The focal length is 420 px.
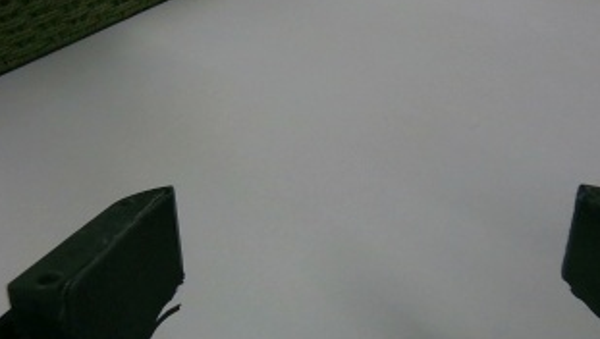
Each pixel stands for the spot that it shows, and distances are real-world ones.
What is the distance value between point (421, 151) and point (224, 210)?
107mm

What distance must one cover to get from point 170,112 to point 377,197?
17.1cm

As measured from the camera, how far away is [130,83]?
13.78 inches

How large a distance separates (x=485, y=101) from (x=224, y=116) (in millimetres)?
165

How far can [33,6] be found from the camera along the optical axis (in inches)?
16.23

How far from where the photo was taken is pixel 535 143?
0.675 ft

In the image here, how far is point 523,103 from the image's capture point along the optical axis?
0.754 ft

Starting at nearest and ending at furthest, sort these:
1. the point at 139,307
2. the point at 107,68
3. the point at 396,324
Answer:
the point at 139,307 < the point at 396,324 < the point at 107,68

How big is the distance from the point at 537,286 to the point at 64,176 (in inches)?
10.53

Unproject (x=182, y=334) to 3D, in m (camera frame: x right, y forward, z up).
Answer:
(-0.047, 0.172, -0.067)

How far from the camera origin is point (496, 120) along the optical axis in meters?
0.224

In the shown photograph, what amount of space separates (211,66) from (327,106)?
123 mm

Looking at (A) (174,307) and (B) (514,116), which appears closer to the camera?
(A) (174,307)

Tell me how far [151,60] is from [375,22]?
194 millimetres

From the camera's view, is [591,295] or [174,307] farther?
[174,307]

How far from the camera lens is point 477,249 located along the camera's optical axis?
0.169m

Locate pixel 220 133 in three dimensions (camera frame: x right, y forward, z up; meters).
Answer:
(-0.049, 0.270, 0.023)

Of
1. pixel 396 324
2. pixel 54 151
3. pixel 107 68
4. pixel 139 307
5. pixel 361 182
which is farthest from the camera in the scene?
pixel 107 68

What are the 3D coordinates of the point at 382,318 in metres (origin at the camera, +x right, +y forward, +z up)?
(0.032, 0.157, -0.057)

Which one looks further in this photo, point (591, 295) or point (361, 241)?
point (361, 241)

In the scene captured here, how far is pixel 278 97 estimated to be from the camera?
0.288 metres

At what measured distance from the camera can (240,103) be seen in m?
0.293

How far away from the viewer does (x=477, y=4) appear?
331 millimetres
